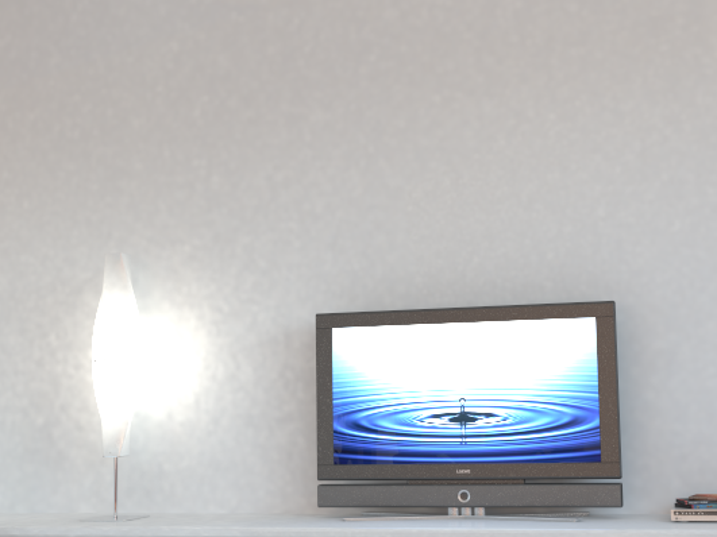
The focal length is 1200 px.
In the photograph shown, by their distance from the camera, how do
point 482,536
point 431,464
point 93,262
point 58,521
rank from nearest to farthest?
point 482,536, point 431,464, point 58,521, point 93,262

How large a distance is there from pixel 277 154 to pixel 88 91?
113 centimetres

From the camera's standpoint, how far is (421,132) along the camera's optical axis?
5671 millimetres

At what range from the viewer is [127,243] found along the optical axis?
6.12 metres

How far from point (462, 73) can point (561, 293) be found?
3.77ft

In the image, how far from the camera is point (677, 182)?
17.2 ft

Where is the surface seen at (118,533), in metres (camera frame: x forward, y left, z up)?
(5.25, 1.03, -1.14)

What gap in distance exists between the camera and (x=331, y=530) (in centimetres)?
493

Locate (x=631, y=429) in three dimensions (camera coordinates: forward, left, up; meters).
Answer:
(5.20, -1.20, -0.71)

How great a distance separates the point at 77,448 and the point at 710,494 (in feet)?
10.2

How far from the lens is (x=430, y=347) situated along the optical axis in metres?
5.29

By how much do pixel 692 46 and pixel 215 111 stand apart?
2.34 metres

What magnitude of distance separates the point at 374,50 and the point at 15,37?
2015mm

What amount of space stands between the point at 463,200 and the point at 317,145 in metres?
0.79

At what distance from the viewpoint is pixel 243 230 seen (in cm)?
592

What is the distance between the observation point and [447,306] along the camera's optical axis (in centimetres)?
554

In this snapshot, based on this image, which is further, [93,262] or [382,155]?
[93,262]

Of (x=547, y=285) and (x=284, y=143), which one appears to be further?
(x=284, y=143)

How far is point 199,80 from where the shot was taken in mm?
6090

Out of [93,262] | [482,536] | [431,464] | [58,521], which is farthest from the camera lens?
[93,262]

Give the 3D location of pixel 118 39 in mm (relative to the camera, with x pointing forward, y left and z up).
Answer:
(6268, 1233, 1179)

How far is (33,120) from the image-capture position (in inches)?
251

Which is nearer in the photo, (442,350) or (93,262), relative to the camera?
(442,350)
